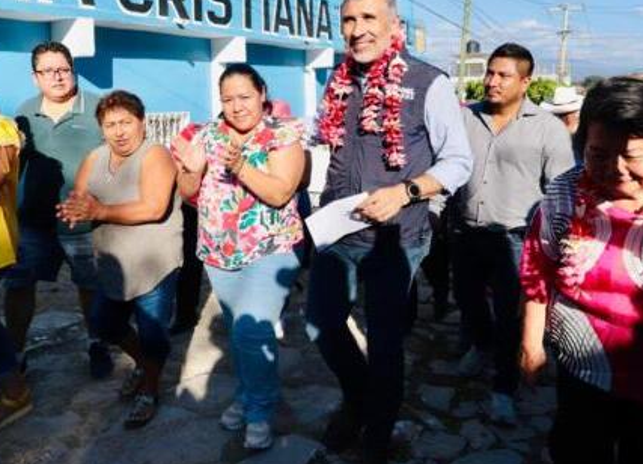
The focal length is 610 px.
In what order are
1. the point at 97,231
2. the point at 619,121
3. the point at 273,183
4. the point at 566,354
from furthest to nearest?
the point at 97,231 → the point at 273,183 → the point at 566,354 → the point at 619,121

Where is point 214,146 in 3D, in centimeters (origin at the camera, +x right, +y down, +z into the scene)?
(-48, -38, 270)

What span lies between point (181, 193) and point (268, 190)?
0.59 m

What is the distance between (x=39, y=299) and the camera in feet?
16.2

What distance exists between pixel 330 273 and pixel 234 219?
483 millimetres

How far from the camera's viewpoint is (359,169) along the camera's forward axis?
2.47 meters

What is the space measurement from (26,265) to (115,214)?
86 cm

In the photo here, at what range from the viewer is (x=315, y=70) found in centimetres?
1599

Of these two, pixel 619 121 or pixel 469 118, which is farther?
pixel 469 118

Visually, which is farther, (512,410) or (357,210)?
(512,410)

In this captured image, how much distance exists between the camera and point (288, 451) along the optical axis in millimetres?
2810

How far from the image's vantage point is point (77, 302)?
4.89 meters

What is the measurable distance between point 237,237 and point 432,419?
4.66 ft

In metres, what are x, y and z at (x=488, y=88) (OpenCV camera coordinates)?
(0.92, -0.79, 3.36)

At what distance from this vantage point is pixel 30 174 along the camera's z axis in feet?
10.5

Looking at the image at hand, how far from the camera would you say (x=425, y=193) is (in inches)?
89.6

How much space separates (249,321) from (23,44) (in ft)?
23.4

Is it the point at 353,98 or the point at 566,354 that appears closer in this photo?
the point at 566,354

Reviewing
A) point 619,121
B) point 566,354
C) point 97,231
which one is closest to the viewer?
point 619,121

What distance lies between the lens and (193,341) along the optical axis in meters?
4.11

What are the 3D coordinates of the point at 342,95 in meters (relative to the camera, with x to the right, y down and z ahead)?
(0.09, -0.58, 2.54)

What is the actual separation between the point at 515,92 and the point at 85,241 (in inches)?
96.5

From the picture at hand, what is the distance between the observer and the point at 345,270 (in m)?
2.53
